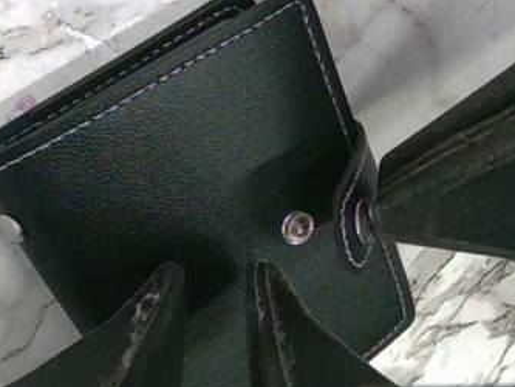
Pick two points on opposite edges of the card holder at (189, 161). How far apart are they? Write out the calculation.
Real size ≈ 8.1 cm
Edges: (77, 324), (360, 129)
Size in pixels = sqrt((360 - 77)^2 + (324 - 129)^2) = 344 px
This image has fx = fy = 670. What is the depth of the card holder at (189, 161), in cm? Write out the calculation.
Depth = focal length * real size / size in pixels = 670 * 8.1 / 344 = 15.8 cm
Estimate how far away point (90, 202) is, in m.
0.138
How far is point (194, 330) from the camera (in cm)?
16.0
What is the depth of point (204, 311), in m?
0.160
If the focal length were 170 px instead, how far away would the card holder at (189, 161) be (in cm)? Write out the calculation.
Depth = focal length * real size / size in pixels = 170 * 8.1 / 344 = 4.0 cm
